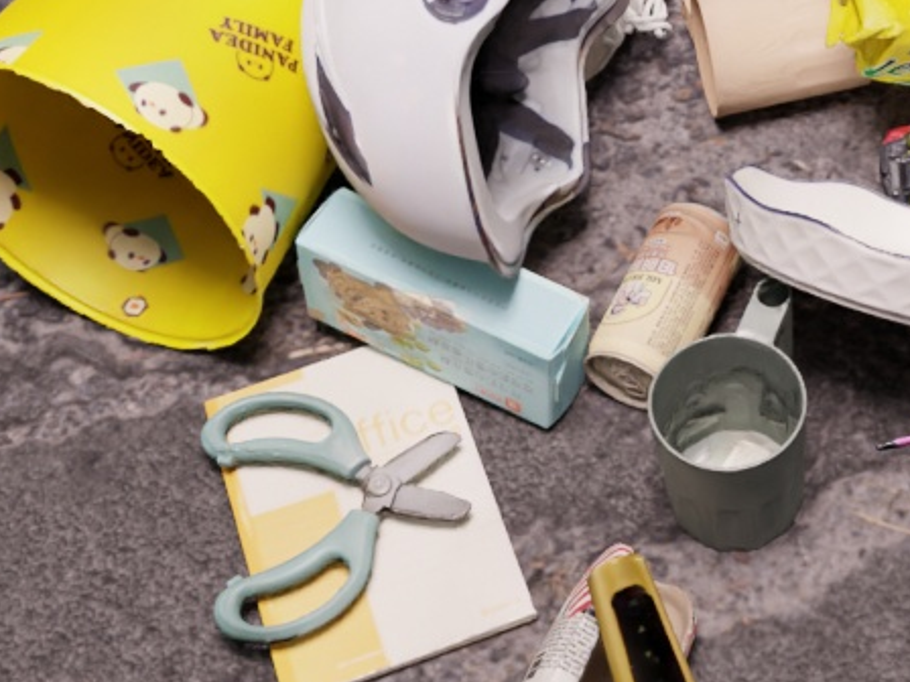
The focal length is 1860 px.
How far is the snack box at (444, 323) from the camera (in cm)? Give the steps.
Endpoints: (296, 238), (584, 375)
Physical size ~ 18.7 cm
Size in pixels = sqrt((584 - 296)**2 + (375 - 238)**2) = 319 px
Depth = focal length * physical size / size in pixels = 1860 * 18.7 / 319 = 109.0 cm
